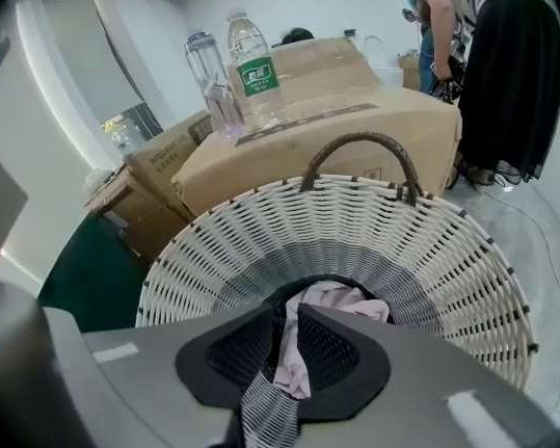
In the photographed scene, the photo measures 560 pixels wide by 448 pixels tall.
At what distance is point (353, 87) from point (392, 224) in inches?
17.45

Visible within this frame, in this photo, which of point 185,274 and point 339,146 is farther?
point 185,274

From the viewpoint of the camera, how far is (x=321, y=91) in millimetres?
370

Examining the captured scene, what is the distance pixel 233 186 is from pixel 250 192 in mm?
57

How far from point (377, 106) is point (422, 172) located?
13.7cm

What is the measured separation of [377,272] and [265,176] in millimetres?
256

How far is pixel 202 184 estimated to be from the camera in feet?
0.800

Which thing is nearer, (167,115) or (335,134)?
(335,134)

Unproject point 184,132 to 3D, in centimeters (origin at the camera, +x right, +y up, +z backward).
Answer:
(-39.1, 37.2, -53.7)

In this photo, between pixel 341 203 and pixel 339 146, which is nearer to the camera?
pixel 339 146

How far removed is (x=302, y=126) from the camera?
212 mm

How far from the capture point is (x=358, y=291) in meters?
0.308

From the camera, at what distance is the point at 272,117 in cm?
25.2

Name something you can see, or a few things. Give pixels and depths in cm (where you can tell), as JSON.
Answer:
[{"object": "cloth", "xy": [289, 358]}, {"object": "basket", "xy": [370, 229], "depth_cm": 19.5}]

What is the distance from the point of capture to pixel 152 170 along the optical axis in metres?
0.377

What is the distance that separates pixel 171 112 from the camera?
1.141m

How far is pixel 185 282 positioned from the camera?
0.224m

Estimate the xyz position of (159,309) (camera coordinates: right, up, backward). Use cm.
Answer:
(-17.0, -11.7, -17.3)
